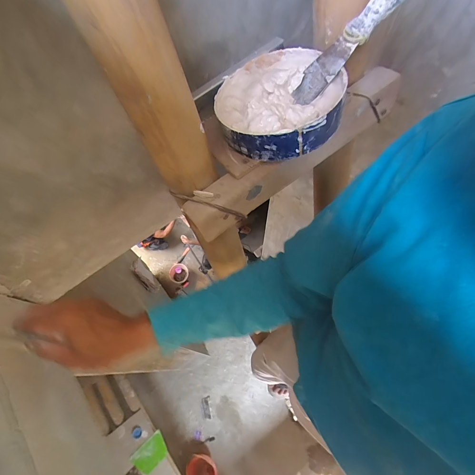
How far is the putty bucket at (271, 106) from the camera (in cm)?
31.0
